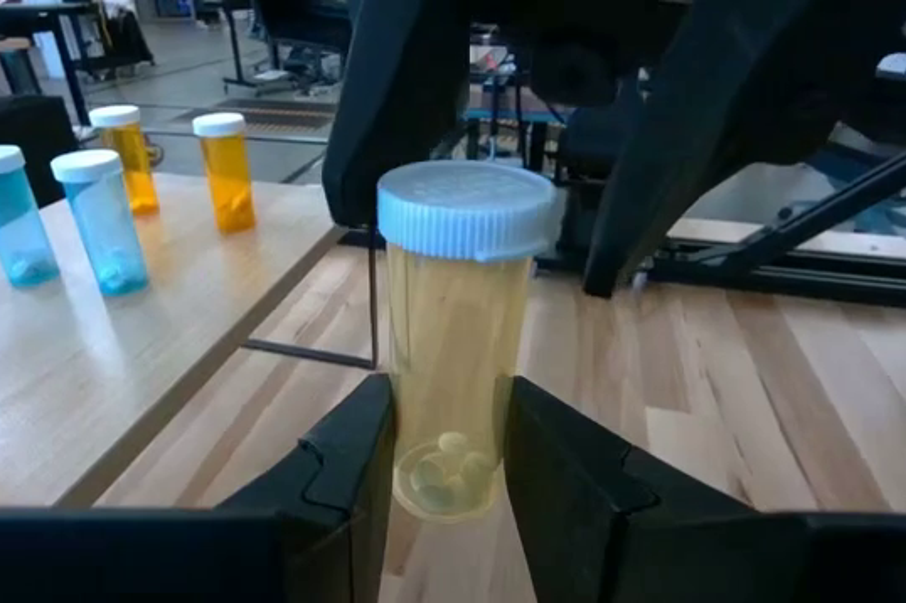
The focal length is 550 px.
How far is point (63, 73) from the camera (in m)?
3.928
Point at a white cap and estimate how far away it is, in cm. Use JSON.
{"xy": [463, 209], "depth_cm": 7.8}
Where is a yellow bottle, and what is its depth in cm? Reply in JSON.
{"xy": [117, 118], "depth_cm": 31.1}
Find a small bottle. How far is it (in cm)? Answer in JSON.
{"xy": [86, 169], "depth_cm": 22.7}
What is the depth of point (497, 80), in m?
1.549
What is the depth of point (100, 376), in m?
0.200
